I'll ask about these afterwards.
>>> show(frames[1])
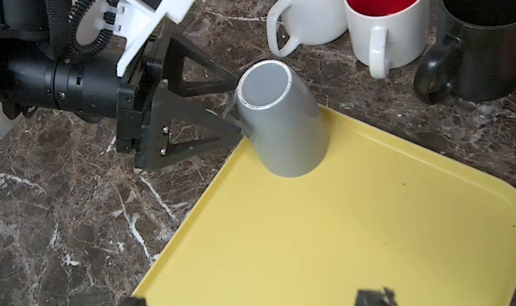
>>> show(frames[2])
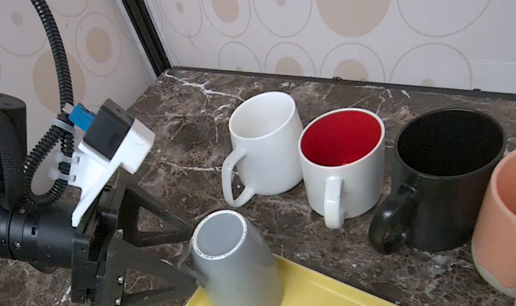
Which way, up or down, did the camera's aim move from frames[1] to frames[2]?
Up.
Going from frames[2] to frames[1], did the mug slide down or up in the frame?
Up.
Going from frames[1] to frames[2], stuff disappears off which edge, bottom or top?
Bottom.
